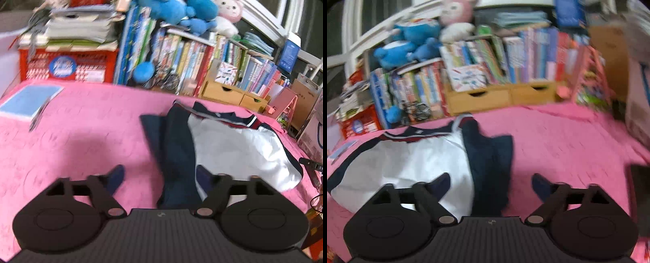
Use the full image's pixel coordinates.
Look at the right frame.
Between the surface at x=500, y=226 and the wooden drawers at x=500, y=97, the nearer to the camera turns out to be the surface at x=500, y=226.
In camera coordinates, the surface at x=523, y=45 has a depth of 478 millimeters.
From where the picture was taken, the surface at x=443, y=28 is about 511 millimeters away.
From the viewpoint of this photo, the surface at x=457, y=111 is 570 millimeters away.
